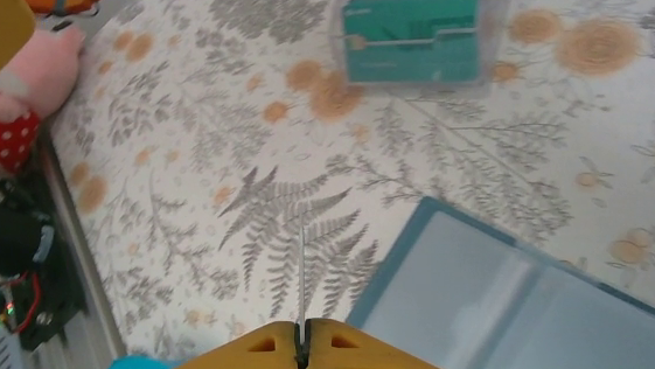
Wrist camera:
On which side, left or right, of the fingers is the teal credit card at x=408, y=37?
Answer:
right
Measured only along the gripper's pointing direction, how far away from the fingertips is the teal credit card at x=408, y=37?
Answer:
9.8 in
